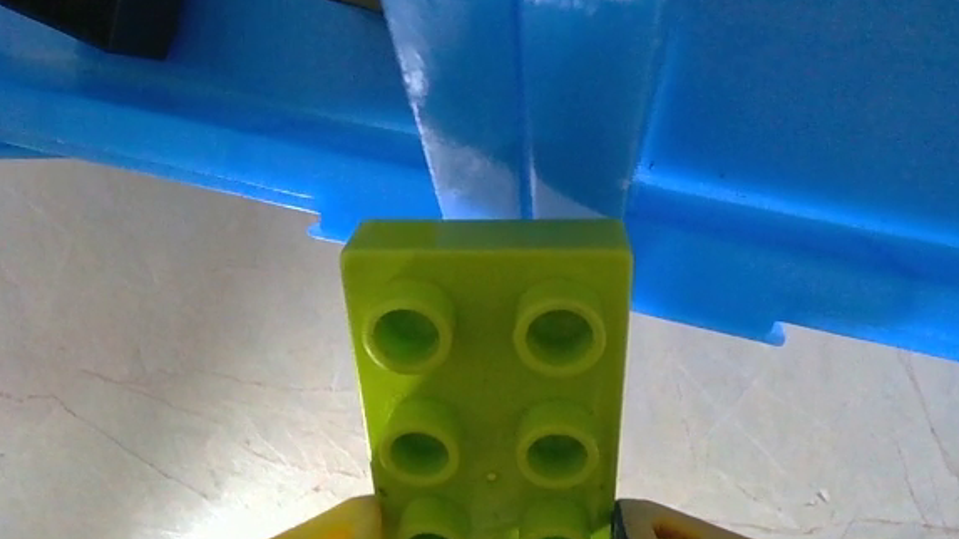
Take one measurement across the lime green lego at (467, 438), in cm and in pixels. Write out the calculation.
Physical size ~ 3.1 cm
Edge pixels: (368, 439), (618, 437)
Apparent size = sqrt((618 - 368)**2 + (439 - 437)**2) = 250 px
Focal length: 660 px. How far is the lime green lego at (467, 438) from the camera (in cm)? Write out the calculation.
Distance = focal length * physical size / apparent size = 660 * 3.1 / 250 = 8.2 cm
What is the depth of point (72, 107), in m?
0.137
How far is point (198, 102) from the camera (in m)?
0.160
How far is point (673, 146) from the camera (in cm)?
15.0
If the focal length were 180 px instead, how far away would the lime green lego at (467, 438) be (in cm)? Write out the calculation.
Distance = focal length * physical size / apparent size = 180 * 3.1 / 250 = 2.2 cm
